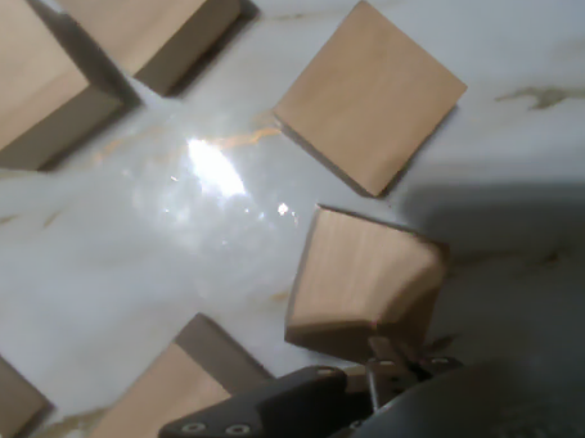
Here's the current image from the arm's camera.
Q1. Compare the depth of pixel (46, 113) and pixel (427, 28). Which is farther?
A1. pixel (427, 28)

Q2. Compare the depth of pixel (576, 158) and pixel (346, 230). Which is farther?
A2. pixel (576, 158)

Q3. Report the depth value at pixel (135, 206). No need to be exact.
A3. 306 mm

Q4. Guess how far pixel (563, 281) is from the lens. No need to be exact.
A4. 305 mm

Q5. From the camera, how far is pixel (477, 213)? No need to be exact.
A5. 304 mm

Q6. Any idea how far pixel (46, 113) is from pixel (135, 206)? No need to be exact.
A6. 73 mm

